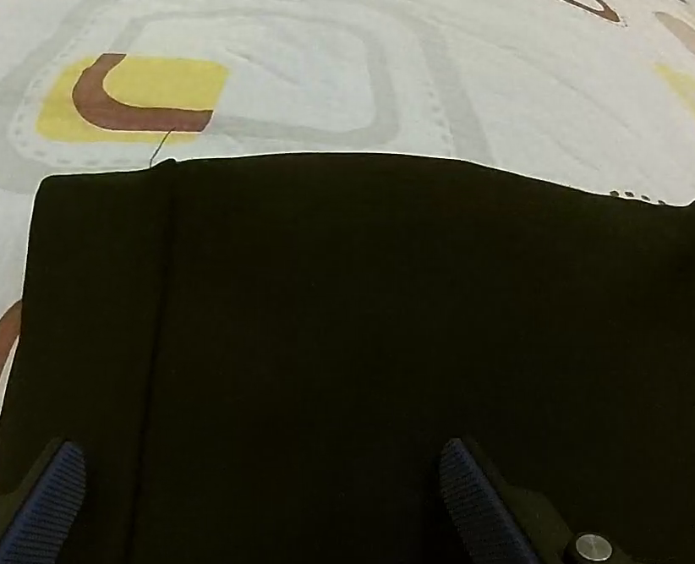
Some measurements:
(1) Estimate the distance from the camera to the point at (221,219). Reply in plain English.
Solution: Around 6.3in.
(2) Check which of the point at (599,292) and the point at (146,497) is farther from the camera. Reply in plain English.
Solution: The point at (599,292) is farther.
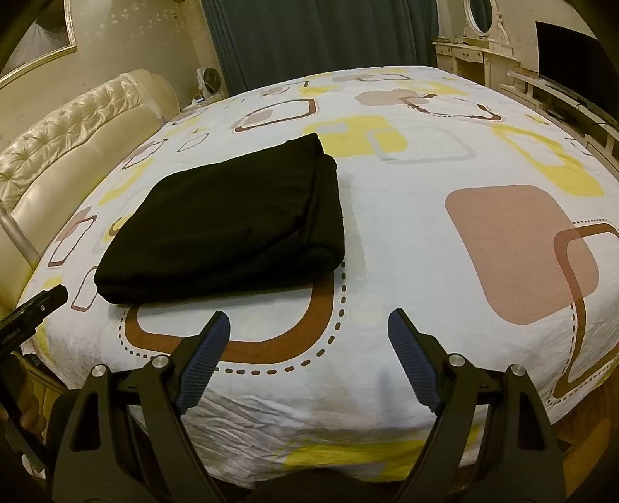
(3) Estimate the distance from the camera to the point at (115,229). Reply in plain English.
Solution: Around 15.4in.
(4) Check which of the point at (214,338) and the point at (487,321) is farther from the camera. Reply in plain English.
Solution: The point at (487,321) is farther.
